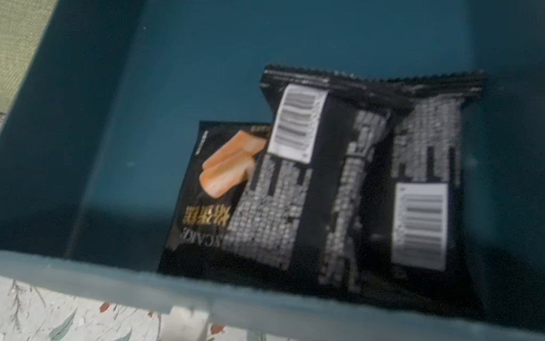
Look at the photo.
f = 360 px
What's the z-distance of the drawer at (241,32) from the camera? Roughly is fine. Around 20 centimetres
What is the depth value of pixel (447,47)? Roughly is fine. Around 17 centimetres
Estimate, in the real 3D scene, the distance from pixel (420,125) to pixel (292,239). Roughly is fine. Around 7 centimetres
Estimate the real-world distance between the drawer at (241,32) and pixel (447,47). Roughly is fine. Around 10 centimetres
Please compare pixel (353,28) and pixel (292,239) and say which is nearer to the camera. Pixel (292,239)
